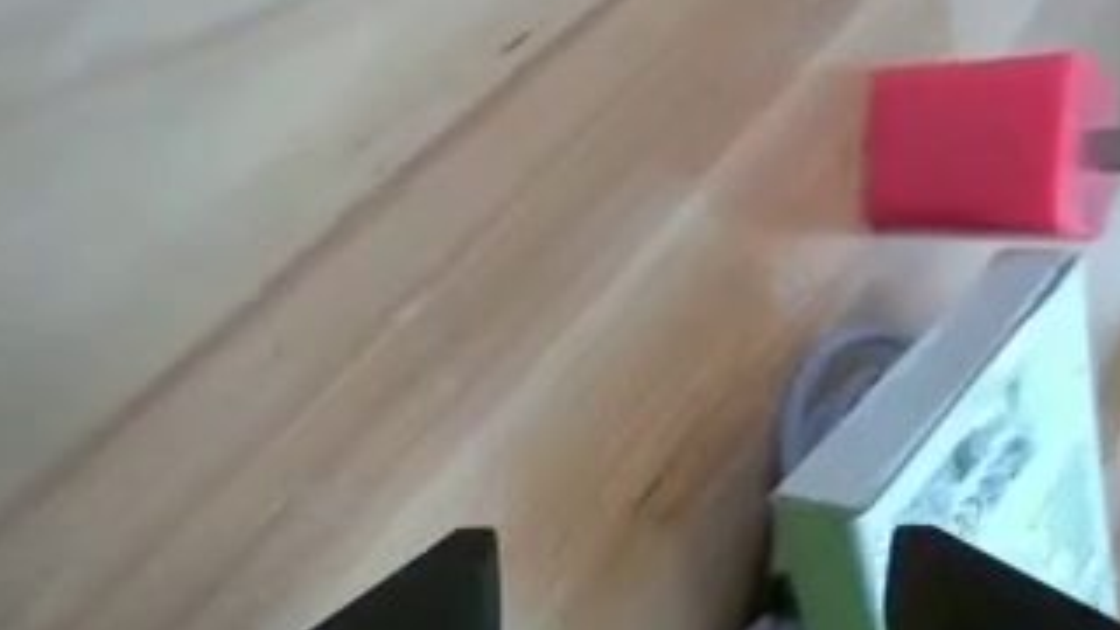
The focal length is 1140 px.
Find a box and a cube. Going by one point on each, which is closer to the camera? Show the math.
Box: pixel (988, 442), depth ≈ 17.8 cm
Cube: pixel (985, 138), depth ≈ 20.4 cm
Comparison: 17.8 < 20.4
Answer: box
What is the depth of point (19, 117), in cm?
9.5
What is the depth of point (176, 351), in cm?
10.9
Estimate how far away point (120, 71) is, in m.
0.102
